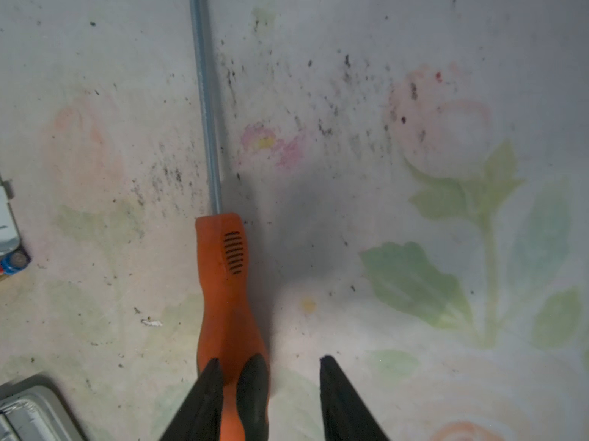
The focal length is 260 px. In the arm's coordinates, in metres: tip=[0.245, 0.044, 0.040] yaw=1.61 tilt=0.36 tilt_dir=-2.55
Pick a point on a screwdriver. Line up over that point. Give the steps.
Screwdriver: pixel (231, 340)
Going straight down, the gripper lands at: (278, 325)
Error right in the image ≈ -0.015 m
Error up in the image ≈ 0.009 m (measured in the arm's xy plane; from this camera angle, the point appears below the landing spot)
Image right, in the arm's axes = (cos(yaw), sin(yaw)) = (cos(1.61), sin(1.61)) = (-0.039, 0.999)
Image up, in the arm's axes = (-sin(yaw), cos(yaw)) = (-0.999, -0.039)
Move = error right × image right + error up × image up = -0.015 × (-0.039, 0.999) + 0.009 × (-0.999, -0.039) = (-0.008, -0.015) m
Goal = tip + move = (0.245, 0.044) + (-0.008, -0.015) = (0.237, 0.029) m
Length of the move = √((-0.008)² + (-0.015)²) = 0.017 m
Already lined up (within 0.02 m)? 0.017 < 0.02, so yes
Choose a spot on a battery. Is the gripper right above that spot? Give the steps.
Battery: pixel (8, 265)
Going straight down, the gripper lands at: (278, 325)
Error right in the image ≈ -0.137 m
Error up in the image ≈ 0.025 m
Image right, in the arm's axes = (cos(yaw), sin(yaw)) = (cos(1.61), sin(1.61)) = (-0.039, 0.999)
Image up, in the arm's axes = (-sin(yaw), cos(yaw)) = (-0.999, -0.039)
Move = error right × image right + error up × image up = -0.137 × (-0.039, 0.999) + 0.025 × (-0.999, -0.039) = (-0.020, -0.138) m
Goal = tip + move = (0.245, 0.044) + (-0.020, -0.138) = (0.225, -0.094) m
Length of the move = √((-0.020)² + (-0.138)²) = 0.139 m
Lined up (within 0.02 m)? 0.139 ≥ 0.02, so no
